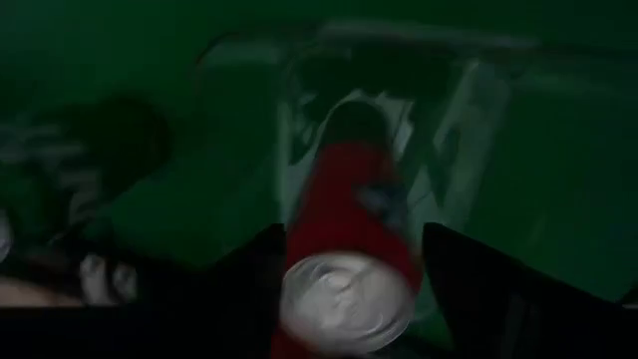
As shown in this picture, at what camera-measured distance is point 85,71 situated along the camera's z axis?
233mm

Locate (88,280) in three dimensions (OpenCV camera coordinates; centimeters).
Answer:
(-21.9, 9.2, 30.0)

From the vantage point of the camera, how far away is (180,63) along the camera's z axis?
22.3 centimetres

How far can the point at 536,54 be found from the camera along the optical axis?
19.6cm

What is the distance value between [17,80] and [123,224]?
13.5cm

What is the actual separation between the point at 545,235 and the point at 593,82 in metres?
0.12

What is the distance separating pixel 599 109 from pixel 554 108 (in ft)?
0.09

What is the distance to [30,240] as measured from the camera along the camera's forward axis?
6.03 inches

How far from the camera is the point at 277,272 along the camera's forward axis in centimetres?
9.3

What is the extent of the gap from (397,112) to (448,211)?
89mm

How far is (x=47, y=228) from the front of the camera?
6.18 inches

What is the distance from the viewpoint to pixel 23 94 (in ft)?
0.81

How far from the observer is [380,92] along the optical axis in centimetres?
21.6

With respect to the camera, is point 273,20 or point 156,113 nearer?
point 273,20

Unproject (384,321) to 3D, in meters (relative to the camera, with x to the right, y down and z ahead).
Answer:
(0.023, 0.051, 0.119)

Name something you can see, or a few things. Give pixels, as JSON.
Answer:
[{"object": "red can", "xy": [347, 215]}]
